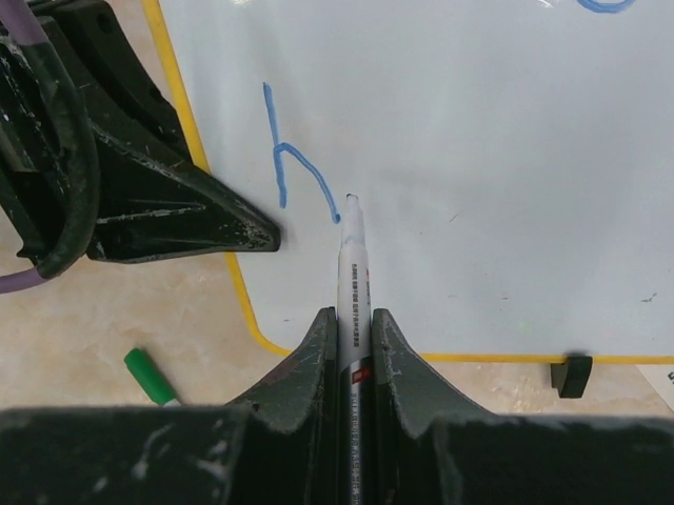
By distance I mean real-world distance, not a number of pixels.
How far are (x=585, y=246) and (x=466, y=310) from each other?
67 mm

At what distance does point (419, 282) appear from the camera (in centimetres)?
22.5

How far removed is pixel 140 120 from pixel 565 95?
17.2cm

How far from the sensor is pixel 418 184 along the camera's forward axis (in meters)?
0.19

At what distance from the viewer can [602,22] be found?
139 millimetres

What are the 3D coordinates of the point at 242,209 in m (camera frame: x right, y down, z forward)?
(-0.041, -0.019, 0.204)

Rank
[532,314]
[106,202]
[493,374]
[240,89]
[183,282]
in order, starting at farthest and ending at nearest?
[183,282]
[493,374]
[532,314]
[106,202]
[240,89]

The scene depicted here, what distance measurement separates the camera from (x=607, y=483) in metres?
0.03

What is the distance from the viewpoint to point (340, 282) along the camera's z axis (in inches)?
5.62

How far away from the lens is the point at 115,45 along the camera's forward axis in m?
0.20

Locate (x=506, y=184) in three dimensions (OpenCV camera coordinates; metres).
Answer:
(0.069, -0.028, 0.181)

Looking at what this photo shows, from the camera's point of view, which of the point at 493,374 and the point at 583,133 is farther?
the point at 493,374

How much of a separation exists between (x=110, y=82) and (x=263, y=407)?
179 millimetres

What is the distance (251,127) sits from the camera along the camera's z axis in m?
0.18

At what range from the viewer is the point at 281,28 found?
0.16 m

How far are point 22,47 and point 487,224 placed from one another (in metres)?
0.17

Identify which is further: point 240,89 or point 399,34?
point 240,89

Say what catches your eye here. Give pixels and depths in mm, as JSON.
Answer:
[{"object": "marker", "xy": [354, 258], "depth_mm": 147}]
